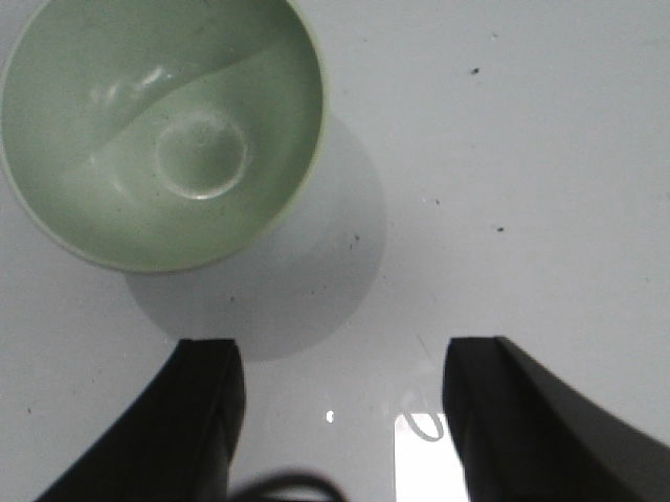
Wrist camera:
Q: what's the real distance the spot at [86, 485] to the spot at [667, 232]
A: About 27.0cm.
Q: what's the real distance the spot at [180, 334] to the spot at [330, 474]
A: About 9.8cm.
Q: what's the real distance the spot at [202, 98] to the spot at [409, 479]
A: About 21.5cm.
